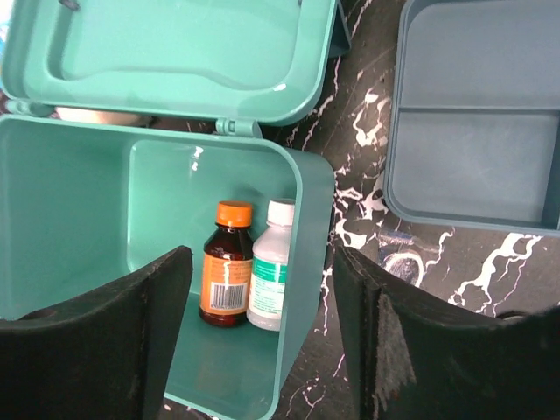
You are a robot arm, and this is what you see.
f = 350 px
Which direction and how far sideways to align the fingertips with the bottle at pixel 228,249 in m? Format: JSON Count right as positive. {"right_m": -0.03}
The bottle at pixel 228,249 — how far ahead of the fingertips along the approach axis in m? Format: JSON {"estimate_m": 0.07}
